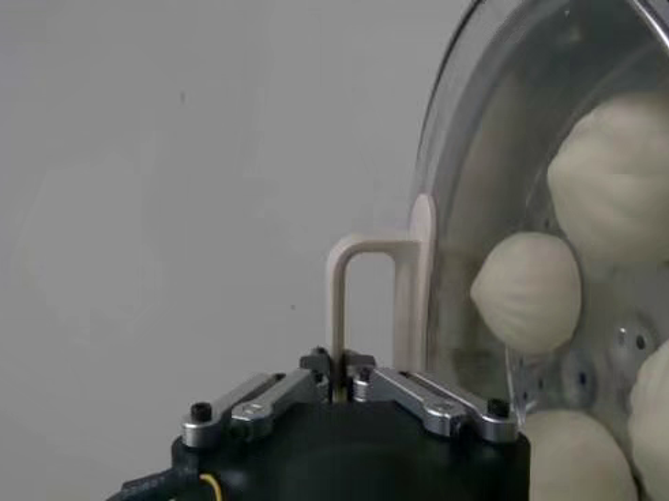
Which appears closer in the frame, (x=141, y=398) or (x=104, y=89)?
(x=104, y=89)

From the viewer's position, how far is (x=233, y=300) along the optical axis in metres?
0.52

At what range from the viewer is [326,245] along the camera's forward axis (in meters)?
0.52

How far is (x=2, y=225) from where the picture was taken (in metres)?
0.50

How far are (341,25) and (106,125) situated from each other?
0.28 m

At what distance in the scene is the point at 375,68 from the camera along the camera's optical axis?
1.647 feet

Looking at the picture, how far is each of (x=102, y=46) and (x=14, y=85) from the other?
110mm

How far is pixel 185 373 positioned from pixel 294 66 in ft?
1.24

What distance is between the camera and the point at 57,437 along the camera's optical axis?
0.53m

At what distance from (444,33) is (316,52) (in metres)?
0.14

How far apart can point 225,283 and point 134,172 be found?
0.536ft

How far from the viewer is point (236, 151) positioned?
50.2 centimetres

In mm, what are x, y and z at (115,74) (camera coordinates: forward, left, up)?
(484, 243, 195)

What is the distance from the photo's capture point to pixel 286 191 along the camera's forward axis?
512mm

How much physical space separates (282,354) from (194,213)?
19.6 centimetres

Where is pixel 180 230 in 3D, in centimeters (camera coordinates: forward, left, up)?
(50.8, 17.8, 2.3)

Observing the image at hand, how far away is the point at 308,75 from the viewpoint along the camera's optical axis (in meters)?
0.50

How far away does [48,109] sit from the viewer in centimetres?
48.6

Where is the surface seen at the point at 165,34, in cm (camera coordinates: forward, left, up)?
(48.1, 18.5, 23.5)

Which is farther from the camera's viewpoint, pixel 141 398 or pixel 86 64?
pixel 141 398
